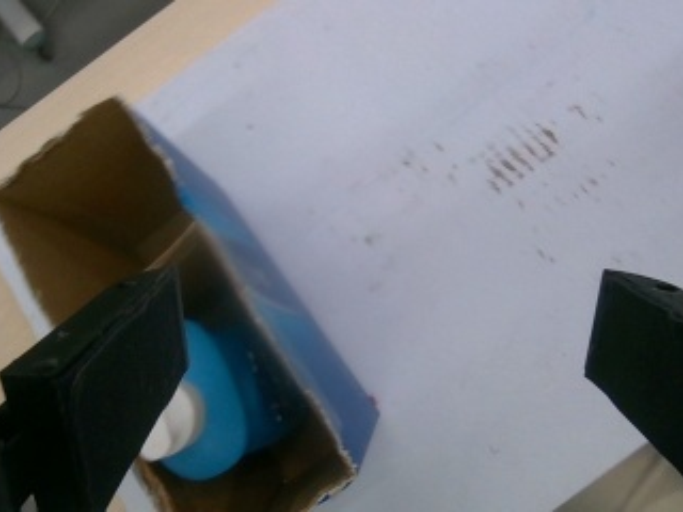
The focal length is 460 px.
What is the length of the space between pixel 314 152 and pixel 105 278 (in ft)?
0.667

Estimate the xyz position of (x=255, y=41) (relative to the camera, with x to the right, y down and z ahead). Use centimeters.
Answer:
(-8.4, -20.8, 44.9)

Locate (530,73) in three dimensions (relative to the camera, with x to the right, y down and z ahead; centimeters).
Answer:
(16.9, -16.3, 41.4)

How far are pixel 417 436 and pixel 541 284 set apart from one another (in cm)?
15.9

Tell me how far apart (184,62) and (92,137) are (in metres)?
0.208

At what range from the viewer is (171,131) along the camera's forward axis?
43.9cm

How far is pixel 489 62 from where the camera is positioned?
1.376 ft

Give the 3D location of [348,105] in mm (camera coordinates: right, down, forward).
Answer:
(7, -138, 425)

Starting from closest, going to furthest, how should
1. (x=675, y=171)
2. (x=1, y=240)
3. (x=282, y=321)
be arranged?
(x=282, y=321) → (x=675, y=171) → (x=1, y=240)

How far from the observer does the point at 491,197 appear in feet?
1.301

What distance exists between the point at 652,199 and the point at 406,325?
23.0cm

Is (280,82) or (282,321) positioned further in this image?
(280,82)

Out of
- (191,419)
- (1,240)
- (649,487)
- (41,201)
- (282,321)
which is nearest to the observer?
(191,419)

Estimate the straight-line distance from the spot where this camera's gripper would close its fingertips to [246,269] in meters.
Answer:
0.171

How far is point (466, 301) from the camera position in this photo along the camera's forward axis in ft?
1.255

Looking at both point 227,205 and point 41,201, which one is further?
point 227,205

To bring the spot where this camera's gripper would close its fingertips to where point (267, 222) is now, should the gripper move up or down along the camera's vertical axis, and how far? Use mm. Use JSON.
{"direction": "up", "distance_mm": 37}

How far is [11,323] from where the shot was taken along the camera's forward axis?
435mm

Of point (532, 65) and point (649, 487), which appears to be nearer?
point (649, 487)

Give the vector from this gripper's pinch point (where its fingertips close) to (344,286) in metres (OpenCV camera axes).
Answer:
(-0.006, 0.019, 0.281)

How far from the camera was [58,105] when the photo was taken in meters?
0.463

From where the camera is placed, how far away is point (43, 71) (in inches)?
50.14

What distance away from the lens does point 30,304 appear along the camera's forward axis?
1.399 ft

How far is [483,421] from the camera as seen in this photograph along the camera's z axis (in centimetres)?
36.3

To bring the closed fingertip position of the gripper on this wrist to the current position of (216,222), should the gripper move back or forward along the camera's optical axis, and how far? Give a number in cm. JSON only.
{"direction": "forward", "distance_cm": 17.0}

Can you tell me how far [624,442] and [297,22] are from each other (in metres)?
0.460

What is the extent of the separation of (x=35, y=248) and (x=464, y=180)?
321 millimetres
